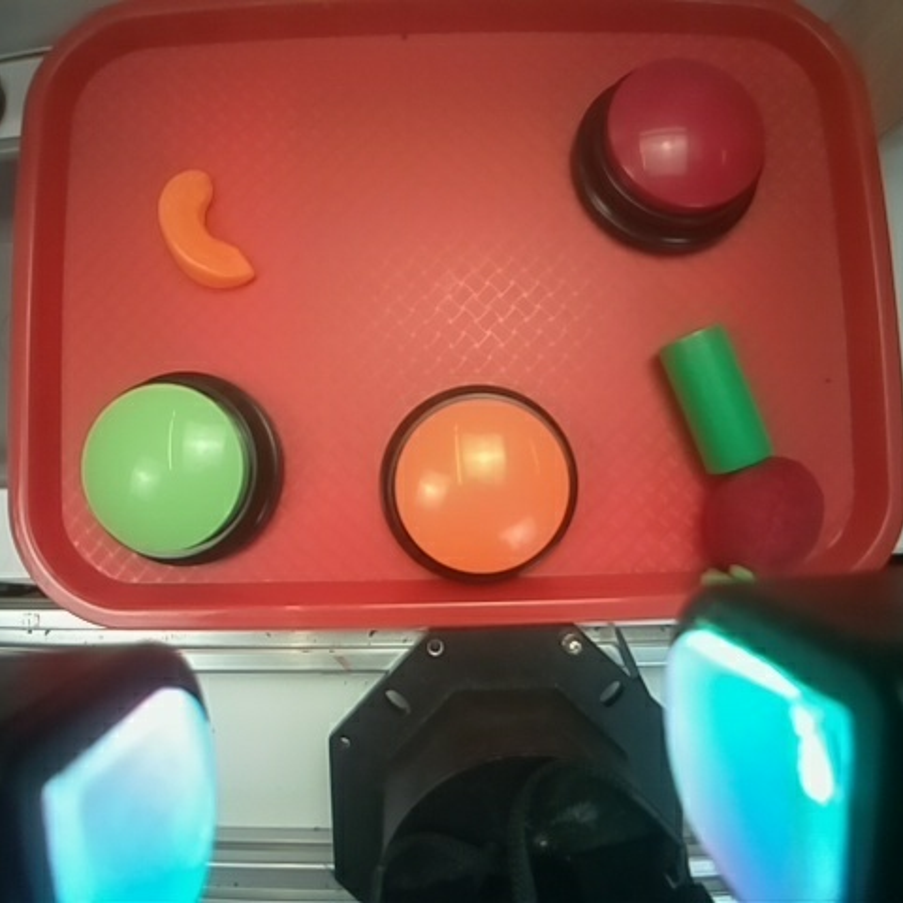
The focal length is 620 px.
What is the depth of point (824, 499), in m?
0.307
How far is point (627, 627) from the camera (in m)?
0.300
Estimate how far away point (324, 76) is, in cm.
31.4
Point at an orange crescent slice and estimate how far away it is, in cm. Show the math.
Pixel: (198, 232)
Opposite edges: (172, 178), (225, 288)
Size in pixels = √((225 - 172)² + (288 - 178)²) = 122 px
Real size ≈ 6.1 cm
Depth = focal length × real size / size in pixels = 620 × 6.1 / 122 = 31.0 cm
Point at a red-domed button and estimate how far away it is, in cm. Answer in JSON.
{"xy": [676, 142], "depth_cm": 27.3}
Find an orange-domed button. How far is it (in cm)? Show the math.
Pixel: (480, 480)
Opposite edges: (382, 484), (576, 484)
Size in pixels = 576 - 382 = 194 px
Real size ≈ 8.6 cm
Depth = focal length × real size / size in pixels = 620 × 8.6 / 194 = 27.5 cm
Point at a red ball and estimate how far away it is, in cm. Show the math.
Pixel: (764, 512)
Opposite edges: (702, 515), (823, 515)
Size in pixels = 823 - 702 = 121 px
Real size ≈ 5.2 cm
Depth = focal length × real size / size in pixels = 620 × 5.2 / 121 = 26.6 cm
